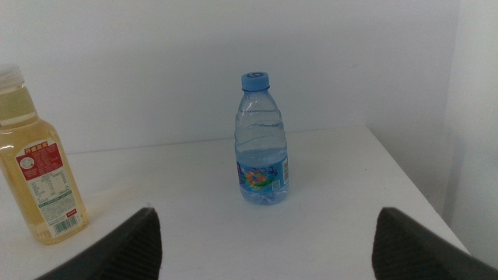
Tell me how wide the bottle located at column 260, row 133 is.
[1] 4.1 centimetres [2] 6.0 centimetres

2

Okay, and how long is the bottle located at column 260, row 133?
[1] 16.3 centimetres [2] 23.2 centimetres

1

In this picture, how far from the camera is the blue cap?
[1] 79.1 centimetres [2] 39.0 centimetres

2

